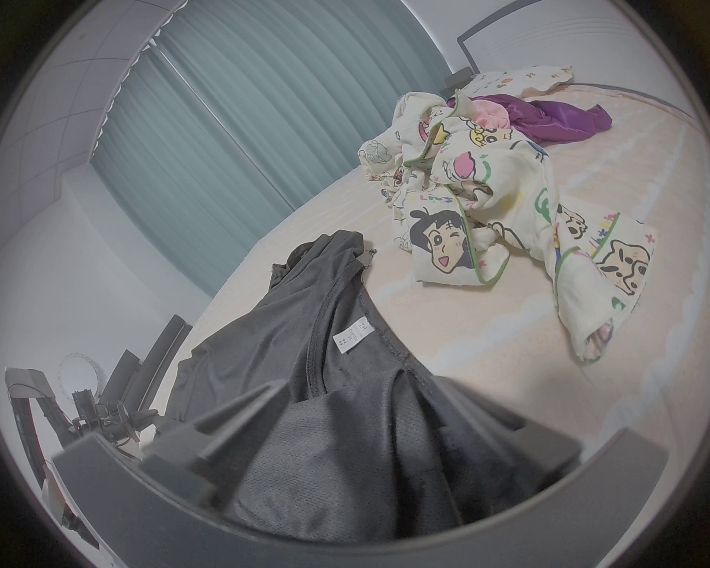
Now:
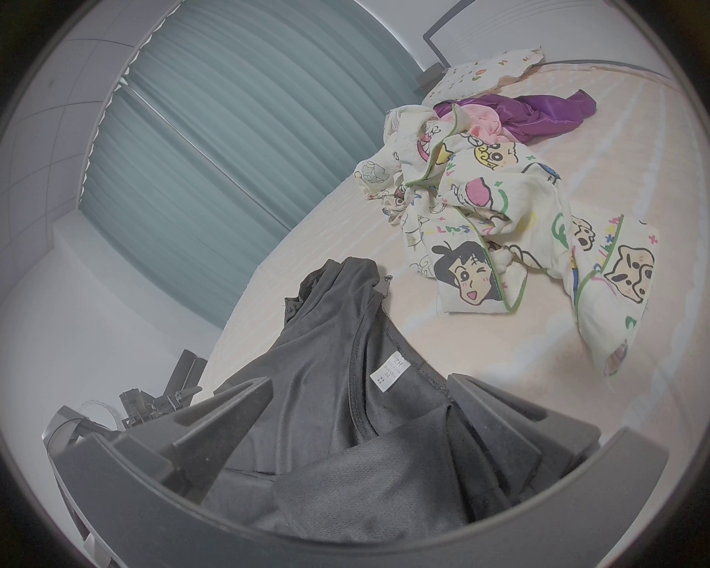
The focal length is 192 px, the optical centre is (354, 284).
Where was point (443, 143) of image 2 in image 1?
[441, 123]
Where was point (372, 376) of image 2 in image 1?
[334, 338]
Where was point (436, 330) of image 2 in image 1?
[407, 300]
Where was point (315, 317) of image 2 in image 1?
[297, 283]
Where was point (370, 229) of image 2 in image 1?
[367, 209]
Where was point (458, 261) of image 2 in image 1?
[433, 225]
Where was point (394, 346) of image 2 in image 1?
[362, 311]
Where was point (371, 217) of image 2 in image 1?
[371, 199]
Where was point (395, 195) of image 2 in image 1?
[394, 177]
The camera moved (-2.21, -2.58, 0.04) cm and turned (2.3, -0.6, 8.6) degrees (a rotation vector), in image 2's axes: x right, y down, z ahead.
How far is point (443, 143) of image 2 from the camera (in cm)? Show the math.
Same point in image 1: (441, 123)
Lens distortion: too large to triangulate
Estimated depth ≈ 14.4 cm
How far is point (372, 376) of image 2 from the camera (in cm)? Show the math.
Same point in image 1: (334, 338)
Lens distortion: small
Without the rotation = (334, 338) rotated by (-2.3, 0.6, -8.6) degrees = (345, 349)
Shift in x = 345 - 372 = -27 px
Pixels from centre = 345 - 354 = -9 px
Depth = (focal length × move right - pixels from centre × move ahead) / shift = (192 × (-2.21) - (-9) × 0.04) / (-27) = (-424.32 - (-0.36)) / (-27) = -423.96 / (-27) = 15.7 cm
